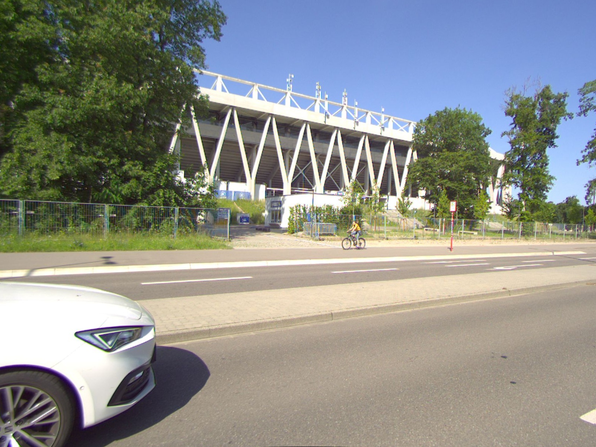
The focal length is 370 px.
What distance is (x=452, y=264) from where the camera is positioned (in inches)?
594

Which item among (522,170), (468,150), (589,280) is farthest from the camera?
(468,150)

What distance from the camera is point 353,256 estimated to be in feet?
55.5

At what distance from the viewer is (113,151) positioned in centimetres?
2210

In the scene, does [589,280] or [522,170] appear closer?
[589,280]

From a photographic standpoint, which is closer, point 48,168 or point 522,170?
point 48,168

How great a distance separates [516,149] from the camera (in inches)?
1894

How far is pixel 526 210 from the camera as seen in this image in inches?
1937

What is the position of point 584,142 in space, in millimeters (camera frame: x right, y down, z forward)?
(39721, -10719, 49667)

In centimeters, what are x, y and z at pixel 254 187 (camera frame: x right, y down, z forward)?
(-848, -671, 7226)

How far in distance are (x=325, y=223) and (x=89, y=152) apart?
18732 millimetres

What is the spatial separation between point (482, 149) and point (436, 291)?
60752 millimetres

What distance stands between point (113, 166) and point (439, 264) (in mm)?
18140

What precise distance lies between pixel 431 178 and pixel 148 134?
42344 mm

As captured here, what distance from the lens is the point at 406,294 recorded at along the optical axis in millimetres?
7285

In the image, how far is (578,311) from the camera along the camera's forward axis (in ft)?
21.8

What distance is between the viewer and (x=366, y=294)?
23.8 feet

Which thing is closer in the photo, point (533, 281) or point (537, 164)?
point (533, 281)

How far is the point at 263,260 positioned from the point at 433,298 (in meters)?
8.54

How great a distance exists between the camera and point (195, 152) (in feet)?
259

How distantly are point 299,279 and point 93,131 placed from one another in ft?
55.5

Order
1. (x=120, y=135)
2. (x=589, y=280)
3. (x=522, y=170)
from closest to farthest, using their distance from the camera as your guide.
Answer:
(x=589, y=280) < (x=120, y=135) < (x=522, y=170)

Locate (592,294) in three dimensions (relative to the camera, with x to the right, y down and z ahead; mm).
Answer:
(6745, 1563, 8167)
